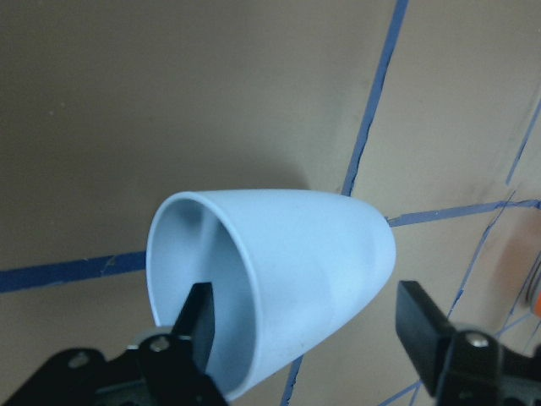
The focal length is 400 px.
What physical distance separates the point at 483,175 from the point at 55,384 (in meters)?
0.365

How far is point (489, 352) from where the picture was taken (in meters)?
0.099

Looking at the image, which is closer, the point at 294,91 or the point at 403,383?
the point at 294,91

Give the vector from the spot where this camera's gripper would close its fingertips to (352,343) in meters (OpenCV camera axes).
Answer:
(0.052, 0.083, 0.178)

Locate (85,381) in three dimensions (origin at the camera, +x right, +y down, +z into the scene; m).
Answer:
(-0.047, 0.044, 0.096)

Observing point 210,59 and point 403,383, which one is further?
point 403,383

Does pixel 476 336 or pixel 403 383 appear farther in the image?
pixel 403 383

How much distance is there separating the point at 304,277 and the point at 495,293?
495 millimetres

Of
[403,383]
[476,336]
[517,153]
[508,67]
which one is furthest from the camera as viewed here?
[403,383]

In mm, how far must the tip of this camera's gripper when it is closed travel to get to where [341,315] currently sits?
17

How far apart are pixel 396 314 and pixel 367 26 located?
0.143 meters

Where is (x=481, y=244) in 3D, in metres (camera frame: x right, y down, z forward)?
(0.219, 0.047, 0.425)

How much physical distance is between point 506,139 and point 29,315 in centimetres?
38.1

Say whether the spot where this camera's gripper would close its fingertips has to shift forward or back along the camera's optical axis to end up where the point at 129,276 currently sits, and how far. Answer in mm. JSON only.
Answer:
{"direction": "forward", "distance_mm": 20}

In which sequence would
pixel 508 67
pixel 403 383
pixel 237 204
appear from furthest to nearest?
pixel 403 383
pixel 508 67
pixel 237 204

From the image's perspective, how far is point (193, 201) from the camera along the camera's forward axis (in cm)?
16.1

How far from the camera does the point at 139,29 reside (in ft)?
0.463

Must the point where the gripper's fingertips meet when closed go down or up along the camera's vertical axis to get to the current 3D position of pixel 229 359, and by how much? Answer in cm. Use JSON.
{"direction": "down", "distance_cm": 2.6}

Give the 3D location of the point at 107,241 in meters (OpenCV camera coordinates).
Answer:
(-0.072, 0.017, 0.167)

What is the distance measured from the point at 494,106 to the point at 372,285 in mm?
223

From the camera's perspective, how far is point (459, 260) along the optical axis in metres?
0.406

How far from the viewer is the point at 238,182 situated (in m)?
0.195

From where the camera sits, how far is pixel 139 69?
0.481 feet

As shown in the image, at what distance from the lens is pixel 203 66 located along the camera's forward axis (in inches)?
6.32

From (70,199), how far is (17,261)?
30 millimetres

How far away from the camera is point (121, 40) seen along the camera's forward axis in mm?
139

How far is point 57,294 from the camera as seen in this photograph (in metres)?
0.162
